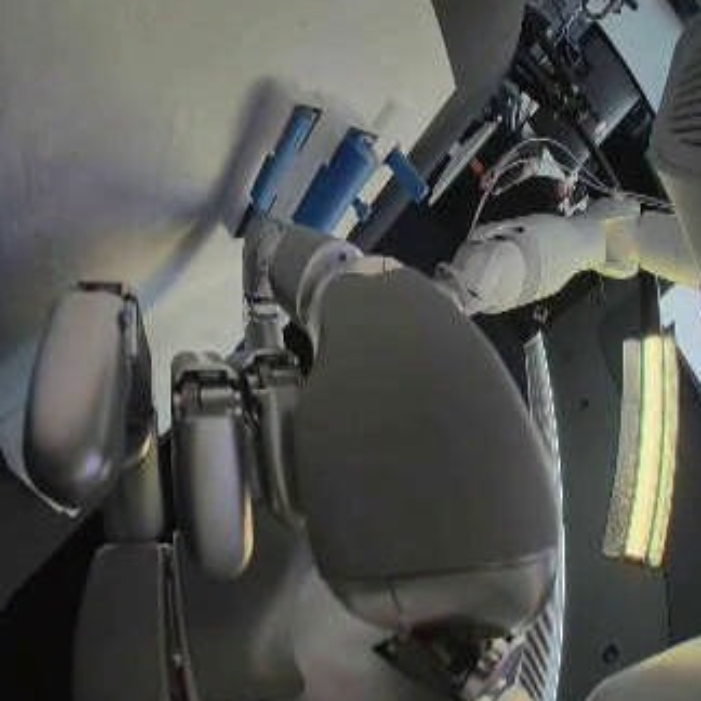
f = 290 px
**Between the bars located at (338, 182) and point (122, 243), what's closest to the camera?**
point (122, 243)

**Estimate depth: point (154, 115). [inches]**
2.2

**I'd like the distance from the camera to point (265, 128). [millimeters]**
93

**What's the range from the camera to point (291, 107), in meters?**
0.086

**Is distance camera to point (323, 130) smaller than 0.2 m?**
yes

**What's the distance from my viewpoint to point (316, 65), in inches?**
3.7

